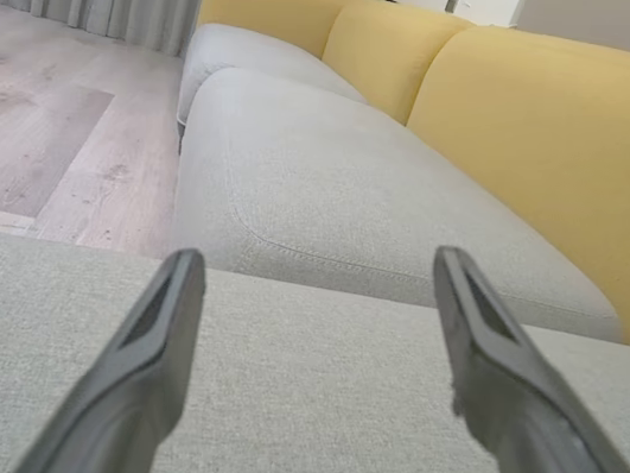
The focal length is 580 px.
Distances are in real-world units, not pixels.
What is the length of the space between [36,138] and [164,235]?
0.59 meters

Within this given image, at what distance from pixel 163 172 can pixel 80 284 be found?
4.320ft

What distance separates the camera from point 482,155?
1.27 m

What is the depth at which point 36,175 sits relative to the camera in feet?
4.47

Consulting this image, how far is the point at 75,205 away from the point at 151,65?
1.91 meters

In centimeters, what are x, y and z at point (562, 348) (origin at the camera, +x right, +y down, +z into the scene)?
(21.4, 9.7, 50.3)

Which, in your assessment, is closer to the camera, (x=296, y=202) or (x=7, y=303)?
(x=7, y=303)

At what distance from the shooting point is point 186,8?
133.79 inches

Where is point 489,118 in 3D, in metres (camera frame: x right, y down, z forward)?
(0.389, -0.265, 1.287)

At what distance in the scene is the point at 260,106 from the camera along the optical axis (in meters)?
1.09

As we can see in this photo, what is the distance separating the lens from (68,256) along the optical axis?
1.293 ft

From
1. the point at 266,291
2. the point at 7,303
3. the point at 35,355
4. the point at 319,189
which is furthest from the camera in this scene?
the point at 319,189

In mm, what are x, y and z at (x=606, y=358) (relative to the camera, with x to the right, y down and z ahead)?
(258, 107, 512)

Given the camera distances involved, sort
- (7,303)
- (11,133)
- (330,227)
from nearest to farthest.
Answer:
(7,303), (330,227), (11,133)

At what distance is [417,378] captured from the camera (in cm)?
35.9

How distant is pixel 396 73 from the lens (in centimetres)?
182.6

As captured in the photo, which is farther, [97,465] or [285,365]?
[285,365]

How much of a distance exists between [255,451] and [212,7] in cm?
273.2

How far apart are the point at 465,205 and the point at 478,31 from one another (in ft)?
2.81

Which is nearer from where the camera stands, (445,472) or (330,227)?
(445,472)

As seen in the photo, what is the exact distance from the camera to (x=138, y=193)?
56.91 inches

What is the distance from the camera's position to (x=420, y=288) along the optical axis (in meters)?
0.66

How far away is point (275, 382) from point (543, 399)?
0.25 meters
